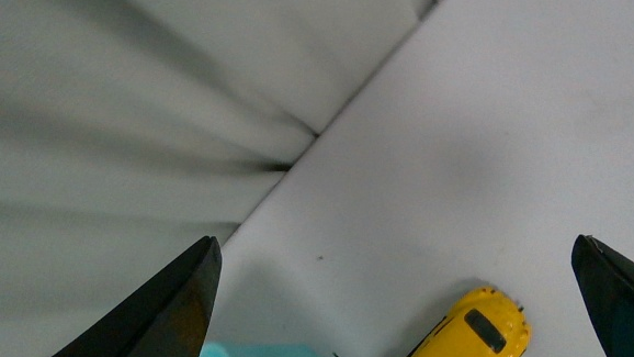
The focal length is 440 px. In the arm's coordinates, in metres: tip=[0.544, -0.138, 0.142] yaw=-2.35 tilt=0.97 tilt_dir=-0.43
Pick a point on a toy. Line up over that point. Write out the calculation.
Toy: pixel (461, 353)
Going straight down, the gripper lands at: (504, 286)
Offset right in the image ~ -0.022 m
Offset up in the image ~ -0.037 m
Image right, in the arm's axes = (cos(yaw), sin(yaw)) = (cos(-2.35), sin(-2.35)) = (-0.703, -0.711)
Image up, in the arm's axes = (-sin(yaw), cos(yaw)) = (0.711, -0.703)
Move = offset right * image right + offset up * image up = -0.022 * (-0.703, -0.711) + (-0.037) * (0.711, -0.703) = (-0.011, 0.042) m
Goal = tip + move = (0.544, -0.138) + (-0.011, 0.042) = (0.533, -0.096) m
Distance to move = sqrt((-0.011)**2 + 0.042**2) = 0.043 m
Already lined up (within 0.02 m)? 0.043 >= 0.02, so no
